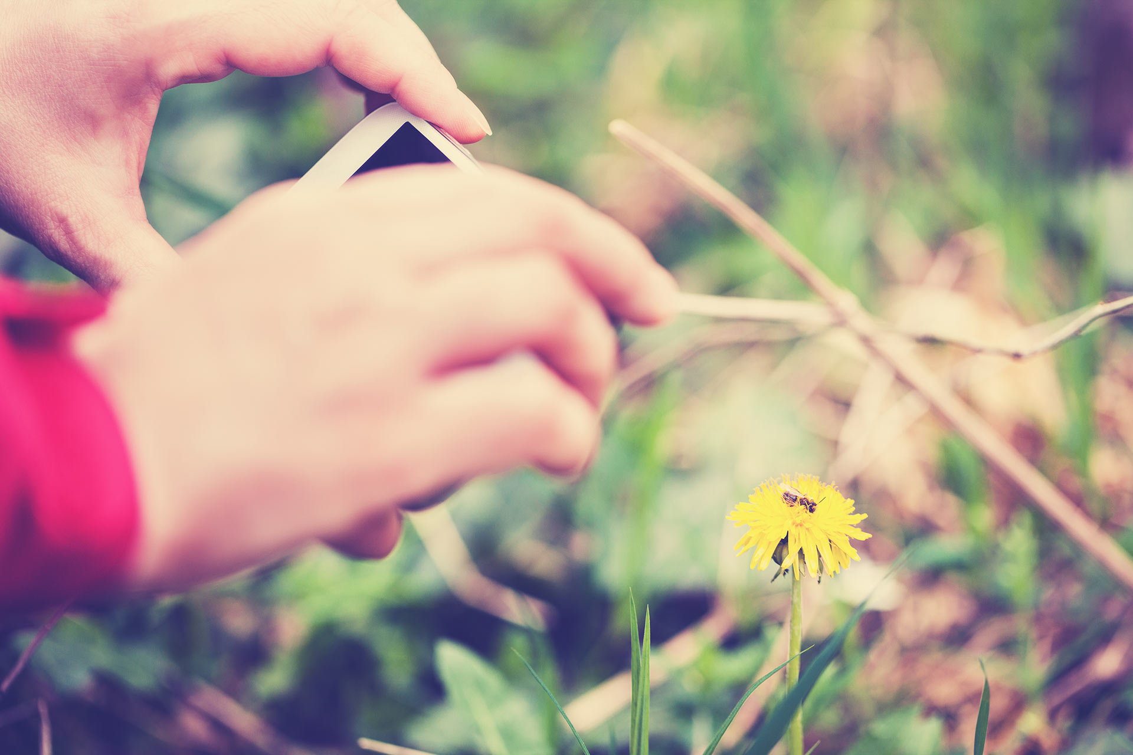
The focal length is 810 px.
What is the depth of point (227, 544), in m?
0.17
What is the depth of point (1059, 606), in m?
0.32
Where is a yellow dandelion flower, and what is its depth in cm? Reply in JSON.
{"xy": [799, 527], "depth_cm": 21.0}
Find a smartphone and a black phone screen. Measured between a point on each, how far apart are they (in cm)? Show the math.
Smartphone: pixel (384, 150), depth: about 25.2 cm
Black phone screen: pixel (403, 151), depth: about 25.4 cm
Gap in the image plane: about 0.5 cm
Depth gap = 25.4 - 25.2 = 0.2 cm
Distance = sqrt(gap in the image plane^2 + depth gap^2) = sqrt(0.5^2 + 0.2^2) = 0.5 cm
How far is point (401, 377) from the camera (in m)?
0.17
